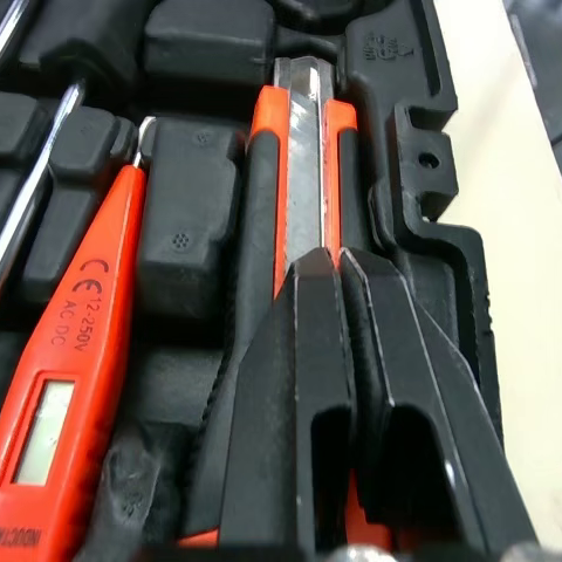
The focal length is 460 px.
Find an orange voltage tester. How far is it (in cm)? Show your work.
Location: (70, 351)
Endpoints: (21, 356), (120, 393)
Span in the image = sqrt((120 - 21)^2 + (393 - 356)^2) = 106 px
Actual span: about 1.9 cm
Depth = focal length * actual span / span in the image = 460 * 1.9 / 106 = 8.2 cm
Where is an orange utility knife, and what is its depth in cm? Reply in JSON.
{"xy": [305, 152], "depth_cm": 12.1}
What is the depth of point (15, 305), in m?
0.10
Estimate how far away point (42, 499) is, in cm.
7.5
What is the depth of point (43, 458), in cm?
7.9
